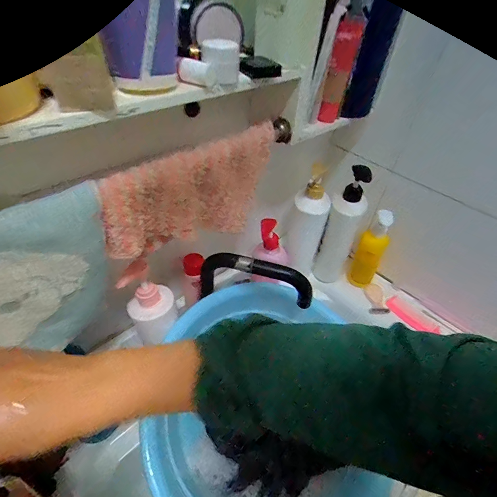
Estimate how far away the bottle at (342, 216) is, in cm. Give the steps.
Endpoints: (362, 164), (322, 282)
True span: about 26.9 cm
Span in the image = sqrt((362 - 322)^2 + (282 - 164)^2) = 125 px
Focal length: about 300 px
Depth = focal length * true span / span in the image = 300 * 26.9 / 125 = 64.6 cm
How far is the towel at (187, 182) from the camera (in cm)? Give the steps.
Endpoints: (99, 198), (275, 138)
True span: about 22.8 cm
Span in the image = sqrt((275 - 99)^2 + (198 - 138)^2) = 186 px
Depth = focal length * true span / span in the image = 300 * 22.8 / 186 = 36.8 cm
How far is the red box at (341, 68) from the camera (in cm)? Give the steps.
Endpoints: (354, 15), (326, 123)
True span: about 15.7 cm
Span in the image = sqrt((354 - 326)^2 + (123 - 15)^2) = 112 px
Depth = focal length * true span / span in the image = 300 * 15.7 / 112 = 42.1 cm
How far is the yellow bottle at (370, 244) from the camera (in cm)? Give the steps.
Endpoints: (388, 209), (354, 285)
True span: about 17.9 cm
Span in the image = sqrt((388 - 354)^2 + (285 - 209)^2) = 83 px
Depth = focal length * true span / span in the image = 300 * 17.9 / 83 = 64.7 cm
